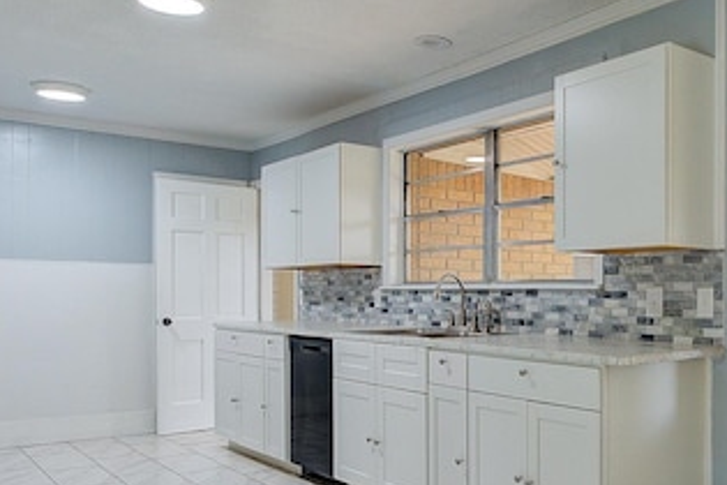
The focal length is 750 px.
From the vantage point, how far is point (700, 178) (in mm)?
2795

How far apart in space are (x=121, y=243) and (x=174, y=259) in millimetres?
410

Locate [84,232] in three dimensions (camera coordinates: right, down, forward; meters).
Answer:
(-2.06, -0.04, 6.29)

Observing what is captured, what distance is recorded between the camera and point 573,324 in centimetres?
351

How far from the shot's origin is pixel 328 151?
5.07 m

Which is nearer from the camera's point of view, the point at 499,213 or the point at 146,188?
the point at 499,213

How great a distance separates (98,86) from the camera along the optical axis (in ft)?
17.3

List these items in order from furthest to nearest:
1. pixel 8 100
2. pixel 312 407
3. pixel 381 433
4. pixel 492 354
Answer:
1. pixel 8 100
2. pixel 312 407
3. pixel 381 433
4. pixel 492 354

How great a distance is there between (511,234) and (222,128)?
3.10 m

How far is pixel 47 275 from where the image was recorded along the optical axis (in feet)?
20.2

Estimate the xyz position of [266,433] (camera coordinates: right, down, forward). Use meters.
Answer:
(-0.59, 1.22, 4.85)

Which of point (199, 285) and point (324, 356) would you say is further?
point (199, 285)

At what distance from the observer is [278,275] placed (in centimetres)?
728

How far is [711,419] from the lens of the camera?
2.74 m

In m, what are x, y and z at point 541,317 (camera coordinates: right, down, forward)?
(0.91, 0.38, 3.72)

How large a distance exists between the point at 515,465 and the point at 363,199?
2.50 metres

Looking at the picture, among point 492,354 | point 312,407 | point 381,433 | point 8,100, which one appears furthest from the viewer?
point 8,100

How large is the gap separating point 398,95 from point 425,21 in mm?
1235

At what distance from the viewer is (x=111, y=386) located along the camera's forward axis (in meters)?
6.26

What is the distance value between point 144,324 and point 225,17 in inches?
128

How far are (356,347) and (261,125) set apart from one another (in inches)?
111

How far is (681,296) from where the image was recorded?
116 inches

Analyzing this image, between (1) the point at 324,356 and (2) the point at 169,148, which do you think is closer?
(1) the point at 324,356
